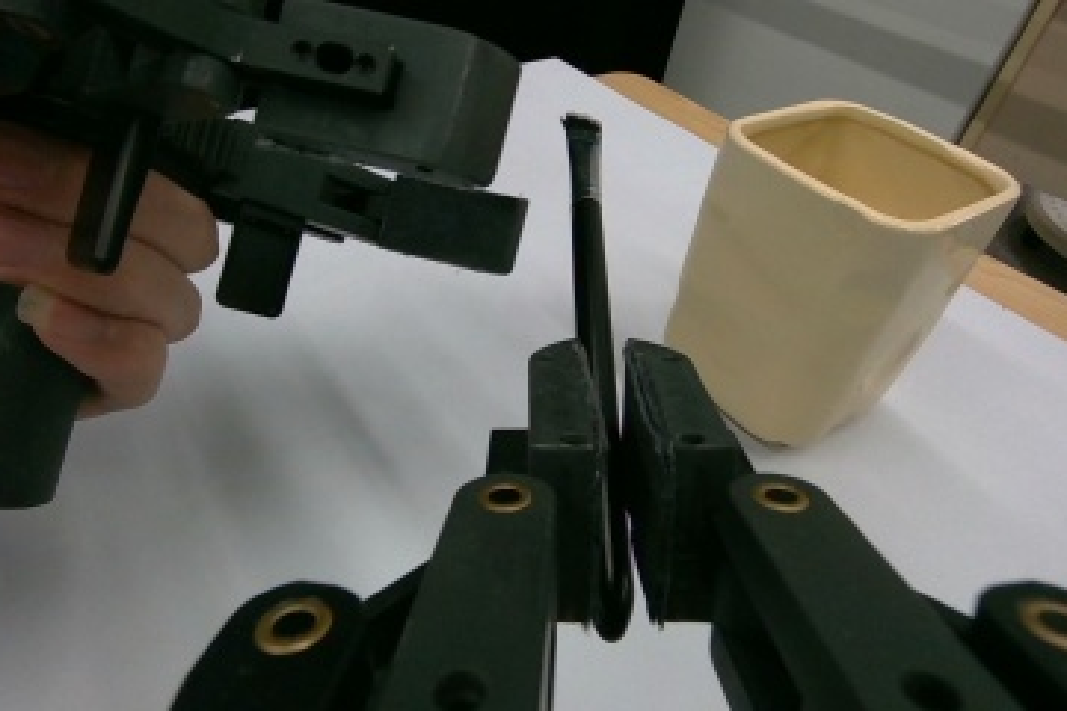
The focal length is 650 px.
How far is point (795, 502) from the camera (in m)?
0.070
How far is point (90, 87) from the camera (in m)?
0.103
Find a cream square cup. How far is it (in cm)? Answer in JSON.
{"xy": [840, 268], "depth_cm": 20.1}
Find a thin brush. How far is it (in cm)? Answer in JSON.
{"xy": [588, 223], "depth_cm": 14.2}
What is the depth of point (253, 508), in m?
0.217
